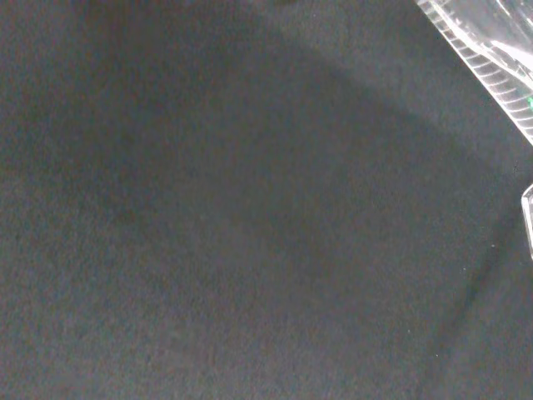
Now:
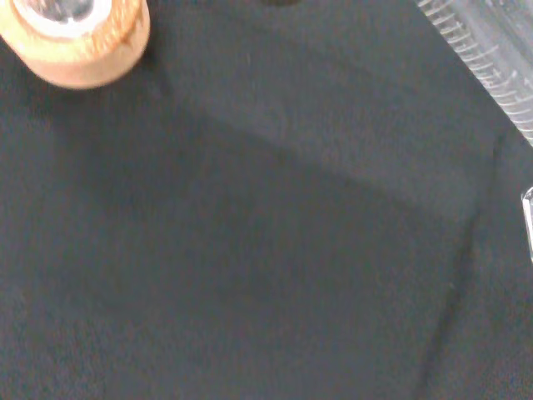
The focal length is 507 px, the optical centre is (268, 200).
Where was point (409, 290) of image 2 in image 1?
[446, 239]
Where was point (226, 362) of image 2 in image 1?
[241, 287]
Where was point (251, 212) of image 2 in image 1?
[289, 129]
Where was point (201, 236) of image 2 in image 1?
[229, 148]
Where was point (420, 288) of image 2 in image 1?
[458, 239]
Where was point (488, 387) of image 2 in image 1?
[506, 348]
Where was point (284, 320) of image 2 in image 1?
[308, 252]
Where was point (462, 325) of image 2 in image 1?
[494, 283]
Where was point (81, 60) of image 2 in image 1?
out of view
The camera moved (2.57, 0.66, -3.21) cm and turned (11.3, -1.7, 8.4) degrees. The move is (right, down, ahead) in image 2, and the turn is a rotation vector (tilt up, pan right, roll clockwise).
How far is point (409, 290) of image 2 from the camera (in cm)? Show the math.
Match in image 1: (446, 239)
Lens distortion: small
Corrected for the turn = (446, 239) rotated by (-11.3, 1.7, -8.4) degrees = (480, 314)
Parallax in x = 480 - 409 = 71 px
Pixels from centre = 480 - 268 = 212 px
Depth = (focal length * move right - pixels from centre * move ahead) / parallax = (507 * 2.57 - 212 * (-3.21)) / 71 = (1302.99 - (-680.52)) / 71 = 1983.51 / 71 = 27.9 cm
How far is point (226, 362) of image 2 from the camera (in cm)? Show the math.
Match in image 1: (241, 287)
Lens distortion: small
Corrected for the turn = (241, 287) rotated by (-11.3, 1.7, -8.4) degrees = (276, 397)
Parallax in x = 276 - 226 = 50 px
Pixels from centre = 276 - 268 = 8 px
Depth = (focal length * move right - pixels from centre * move ahead) / parallax = (507 * 2.57 - 8 * (-3.21)) / 50 = (1302.99 - (-25.68)) / 50 = 1328.67 / 50 = 26.6 cm
